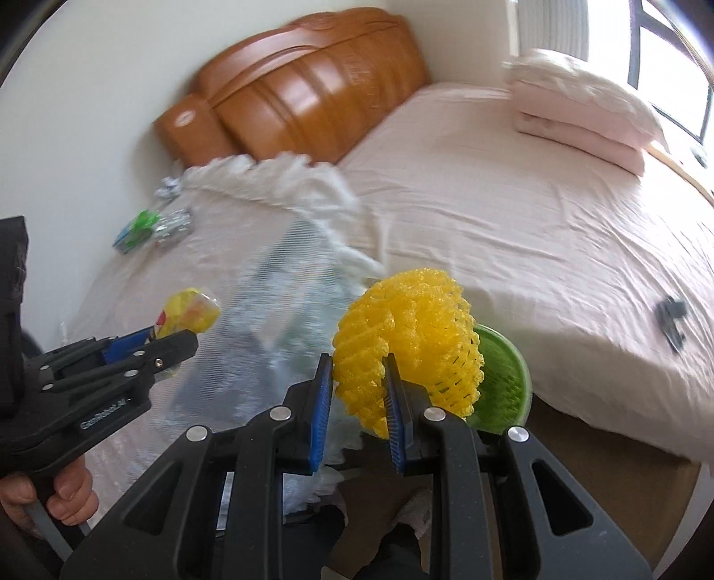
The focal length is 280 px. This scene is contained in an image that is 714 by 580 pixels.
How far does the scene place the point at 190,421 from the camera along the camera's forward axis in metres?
0.271

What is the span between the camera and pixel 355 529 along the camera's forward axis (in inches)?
28.91

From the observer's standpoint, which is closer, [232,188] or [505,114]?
[232,188]

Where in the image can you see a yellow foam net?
[411,338]

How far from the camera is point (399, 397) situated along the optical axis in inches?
3.43

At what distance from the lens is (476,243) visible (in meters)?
0.621

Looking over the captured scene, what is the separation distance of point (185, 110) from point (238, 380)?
26.84 inches

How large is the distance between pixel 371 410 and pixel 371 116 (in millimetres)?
1196

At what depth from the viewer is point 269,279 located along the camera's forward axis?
1.038 ft

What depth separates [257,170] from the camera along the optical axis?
41.6 cm

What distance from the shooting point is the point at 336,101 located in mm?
821

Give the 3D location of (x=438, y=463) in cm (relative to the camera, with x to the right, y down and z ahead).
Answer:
(2.2, 4.5, 6.1)

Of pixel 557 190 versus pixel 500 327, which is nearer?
pixel 500 327

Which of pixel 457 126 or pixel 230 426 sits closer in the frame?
pixel 230 426

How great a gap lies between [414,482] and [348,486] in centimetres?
24.3

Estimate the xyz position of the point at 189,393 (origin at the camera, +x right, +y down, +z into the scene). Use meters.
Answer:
(-0.198, 0.118, 0.267)

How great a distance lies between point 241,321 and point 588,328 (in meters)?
0.635

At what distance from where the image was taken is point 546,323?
46.7 centimetres
